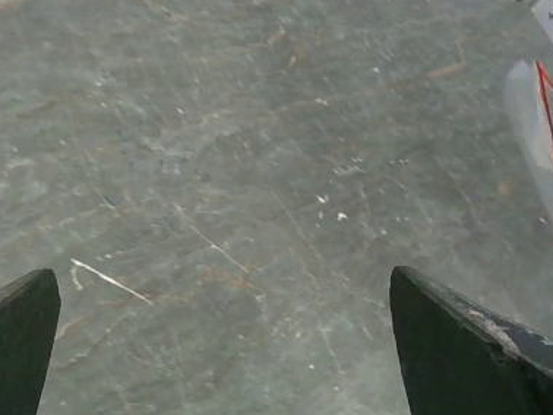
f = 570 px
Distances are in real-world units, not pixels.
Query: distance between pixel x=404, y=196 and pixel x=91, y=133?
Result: 31.9 cm
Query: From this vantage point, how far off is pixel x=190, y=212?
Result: 48.8 cm
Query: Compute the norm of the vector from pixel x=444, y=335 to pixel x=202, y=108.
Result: 46.6 cm
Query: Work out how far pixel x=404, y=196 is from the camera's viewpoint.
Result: 60.3 cm
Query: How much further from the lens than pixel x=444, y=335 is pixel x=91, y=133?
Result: 37.3 cm
